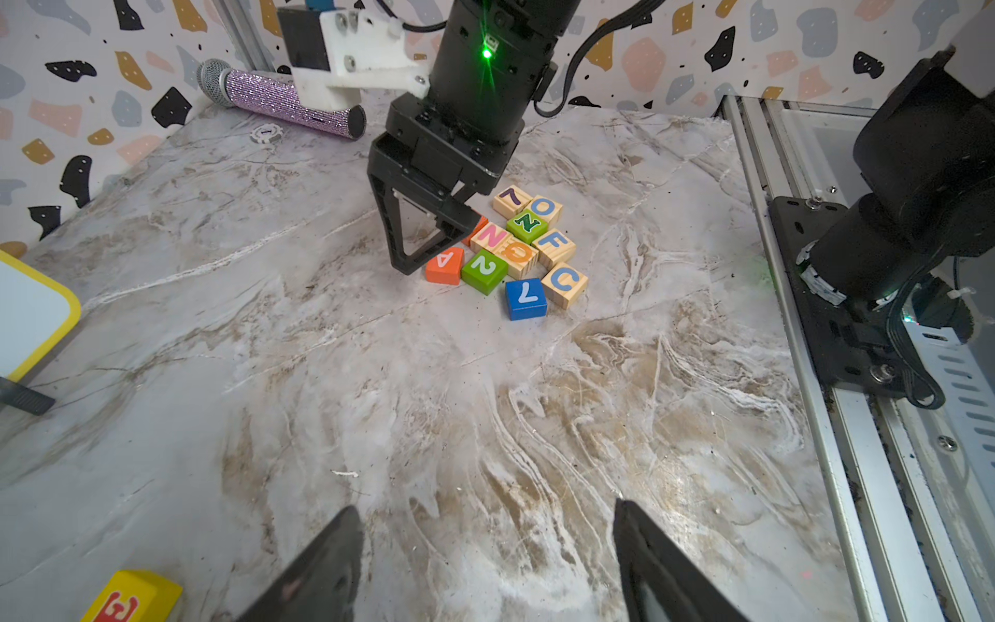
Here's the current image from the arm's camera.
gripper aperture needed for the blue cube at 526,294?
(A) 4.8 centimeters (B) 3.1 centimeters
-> (B)
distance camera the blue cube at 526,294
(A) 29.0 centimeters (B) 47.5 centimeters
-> (A)
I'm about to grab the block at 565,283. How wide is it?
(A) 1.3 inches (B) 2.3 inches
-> (A)
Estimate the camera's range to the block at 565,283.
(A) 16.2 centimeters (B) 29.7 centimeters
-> (B)
